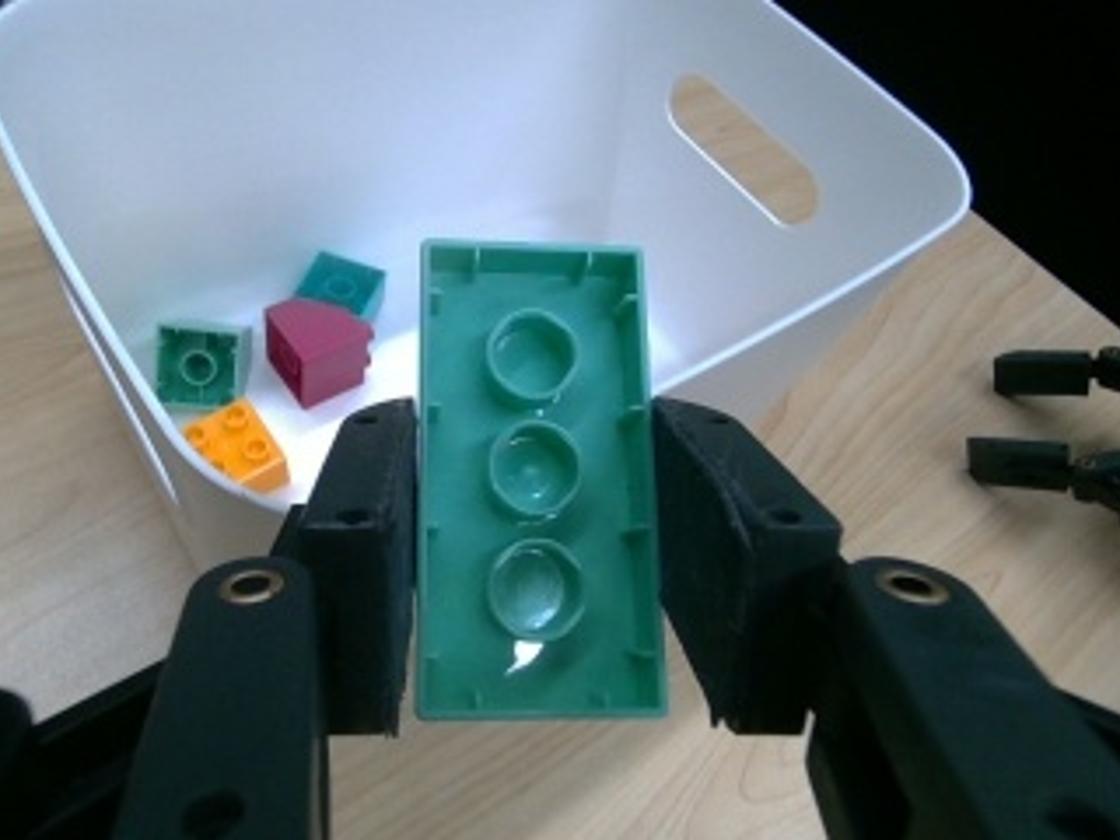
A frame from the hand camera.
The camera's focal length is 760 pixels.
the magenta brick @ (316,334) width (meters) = 0.040
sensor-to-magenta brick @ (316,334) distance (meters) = 0.294
